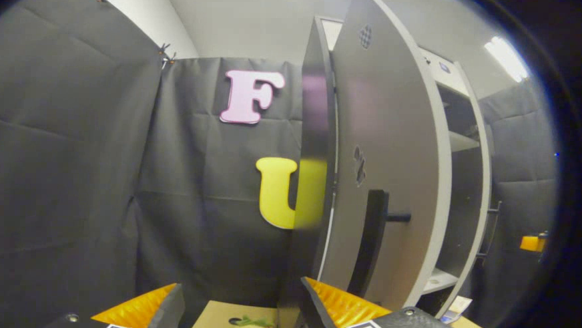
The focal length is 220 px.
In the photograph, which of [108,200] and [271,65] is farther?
[271,65]

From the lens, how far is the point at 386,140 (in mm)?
225

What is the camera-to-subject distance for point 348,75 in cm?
34.4

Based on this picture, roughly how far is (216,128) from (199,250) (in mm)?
595

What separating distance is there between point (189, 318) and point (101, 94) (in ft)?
3.868

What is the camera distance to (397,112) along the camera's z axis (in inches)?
7.92

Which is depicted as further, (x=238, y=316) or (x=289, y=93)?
(x=289, y=93)

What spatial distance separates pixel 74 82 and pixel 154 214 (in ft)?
2.206

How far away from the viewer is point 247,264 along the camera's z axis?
0.771 meters

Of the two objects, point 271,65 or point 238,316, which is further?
point 271,65

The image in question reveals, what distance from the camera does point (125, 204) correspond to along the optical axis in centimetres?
62.6

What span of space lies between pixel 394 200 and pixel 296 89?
35.89 inches

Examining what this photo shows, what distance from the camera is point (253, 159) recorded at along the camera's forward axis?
85.9 cm

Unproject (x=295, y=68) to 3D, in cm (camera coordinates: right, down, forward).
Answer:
(5.1, -57.2, 103.4)

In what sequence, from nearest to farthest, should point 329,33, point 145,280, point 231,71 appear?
point 329,33, point 145,280, point 231,71

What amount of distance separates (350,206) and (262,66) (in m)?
0.971

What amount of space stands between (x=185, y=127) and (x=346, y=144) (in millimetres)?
749

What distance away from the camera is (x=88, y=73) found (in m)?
0.407

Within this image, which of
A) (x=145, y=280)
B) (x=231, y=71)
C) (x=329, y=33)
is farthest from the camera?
(x=231, y=71)

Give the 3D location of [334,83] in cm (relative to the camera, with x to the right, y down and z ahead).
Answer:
(9.8, -19.0, 41.4)

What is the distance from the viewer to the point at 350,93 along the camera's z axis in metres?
0.344

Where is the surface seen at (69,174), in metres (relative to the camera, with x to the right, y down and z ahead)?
(-0.638, 0.016, 0.368)

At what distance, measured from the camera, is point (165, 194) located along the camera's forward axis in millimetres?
747
